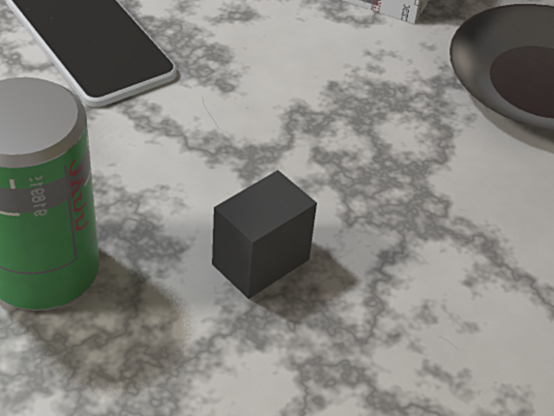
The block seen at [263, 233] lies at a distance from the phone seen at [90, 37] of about 10.0 inches.
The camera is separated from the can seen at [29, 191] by 20.3 inches.
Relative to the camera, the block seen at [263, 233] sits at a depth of 22.6 inches.
